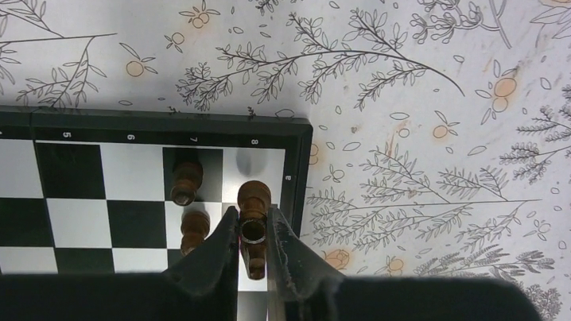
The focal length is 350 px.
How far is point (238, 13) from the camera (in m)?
0.170
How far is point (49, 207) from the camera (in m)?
0.186
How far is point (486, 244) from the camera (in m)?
0.238
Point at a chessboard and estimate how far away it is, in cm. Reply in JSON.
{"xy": [44, 180], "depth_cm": 17.9}
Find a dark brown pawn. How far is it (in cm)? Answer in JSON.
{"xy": [189, 168], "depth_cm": 17.7}
